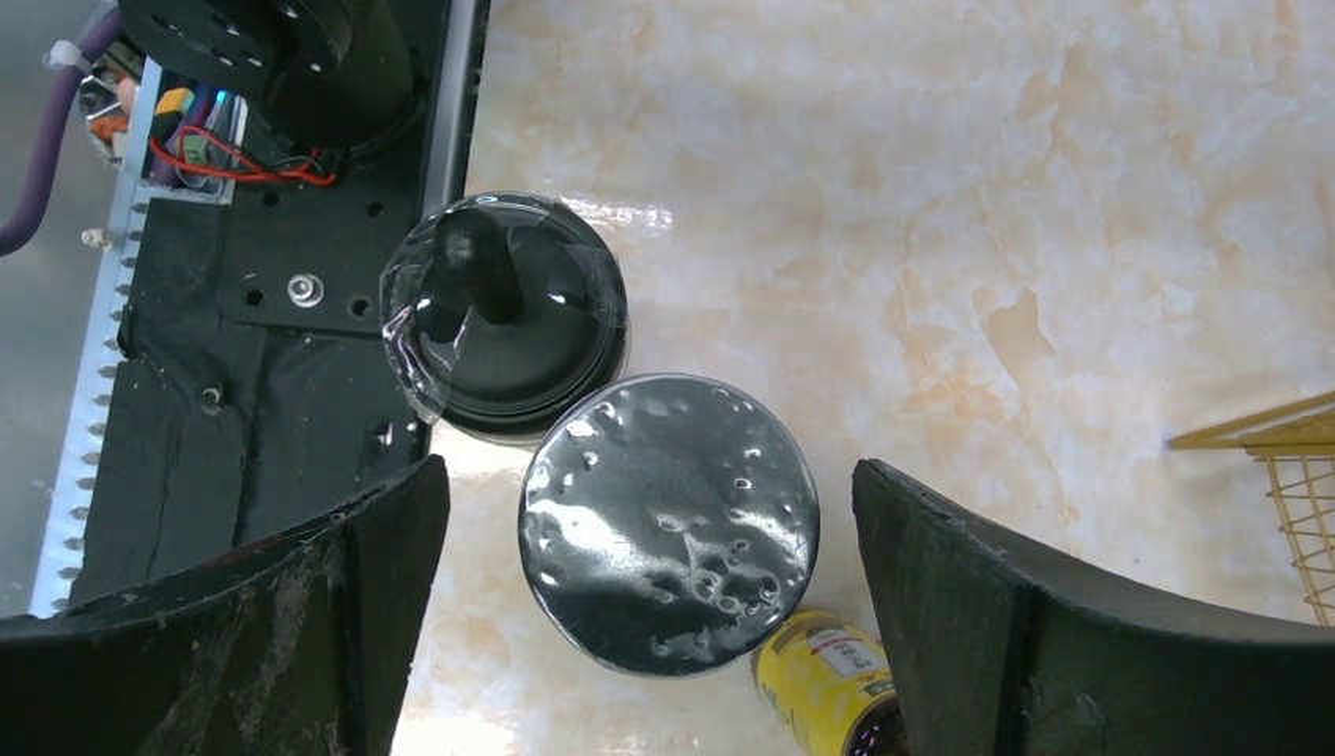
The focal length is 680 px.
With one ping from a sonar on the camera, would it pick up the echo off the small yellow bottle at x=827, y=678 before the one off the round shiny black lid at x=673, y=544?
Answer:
no
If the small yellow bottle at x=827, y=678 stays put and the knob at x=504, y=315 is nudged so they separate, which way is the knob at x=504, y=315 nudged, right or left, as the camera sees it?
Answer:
left
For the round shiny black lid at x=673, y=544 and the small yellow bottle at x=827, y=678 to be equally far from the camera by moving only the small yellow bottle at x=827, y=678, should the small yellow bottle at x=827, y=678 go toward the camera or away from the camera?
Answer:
toward the camera
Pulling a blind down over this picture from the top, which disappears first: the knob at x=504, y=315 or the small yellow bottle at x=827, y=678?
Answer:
the knob
